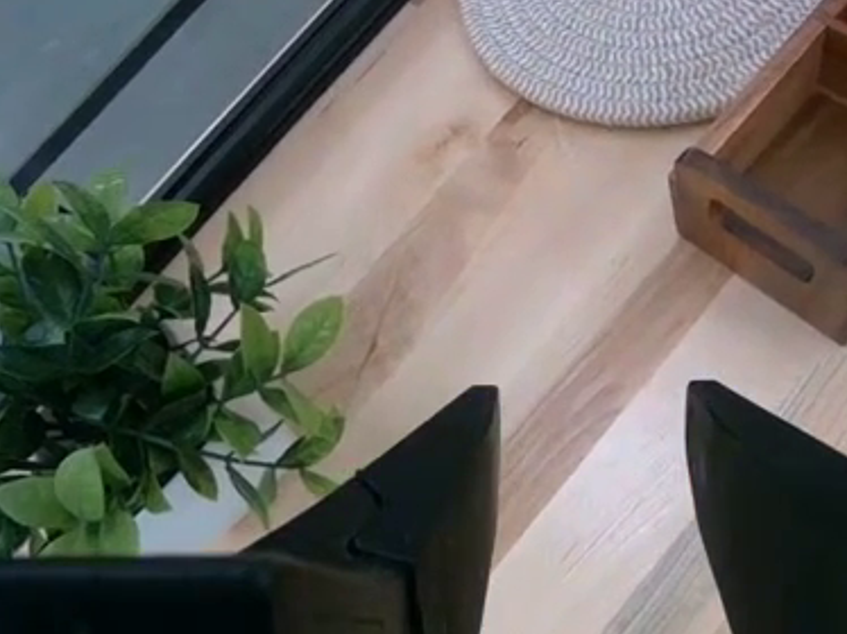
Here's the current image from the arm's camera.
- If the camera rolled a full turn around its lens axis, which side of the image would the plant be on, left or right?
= left
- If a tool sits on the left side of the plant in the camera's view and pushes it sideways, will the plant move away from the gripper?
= no
